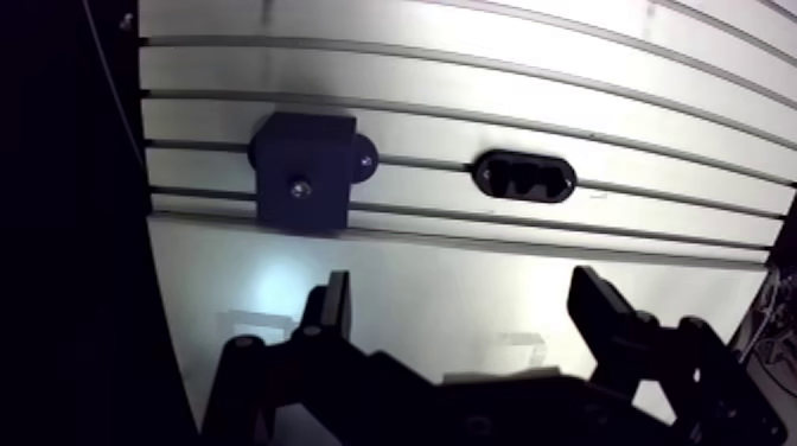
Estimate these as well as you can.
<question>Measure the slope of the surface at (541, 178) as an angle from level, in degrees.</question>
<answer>35</answer>
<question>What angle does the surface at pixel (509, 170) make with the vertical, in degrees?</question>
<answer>75</answer>
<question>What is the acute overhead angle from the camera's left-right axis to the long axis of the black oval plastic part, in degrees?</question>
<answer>0</answer>
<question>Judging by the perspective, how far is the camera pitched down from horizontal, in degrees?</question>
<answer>63</answer>
